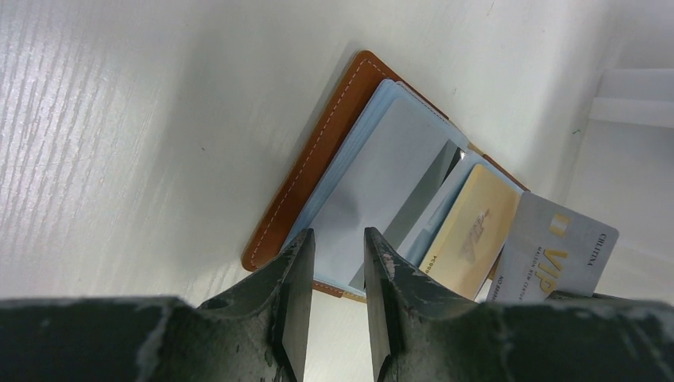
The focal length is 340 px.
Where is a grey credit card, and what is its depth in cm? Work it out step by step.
Location: (558, 247)
Opposite edges: (505, 245), (598, 278)
Apparent span = sqrt((598 - 505)^2 + (278 - 245)^2) = 99 px
True span: about 5.1 cm
Depth = focal length * true span / apparent span = 340 * 5.1 / 99 = 17.5 cm
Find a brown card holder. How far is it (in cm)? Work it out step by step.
Location: (368, 72)
Opposite edges: (242, 255), (383, 63)
Apparent span = sqrt((383 - 242)^2 + (255 - 63)^2) = 238 px
True span: about 10.2 cm
Depth = focal length * true span / apparent span = 340 * 10.2 / 238 = 14.6 cm
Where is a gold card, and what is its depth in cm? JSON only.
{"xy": [462, 255], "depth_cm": 19.2}
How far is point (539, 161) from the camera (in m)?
0.224
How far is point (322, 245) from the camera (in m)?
0.151
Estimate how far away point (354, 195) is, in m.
0.148
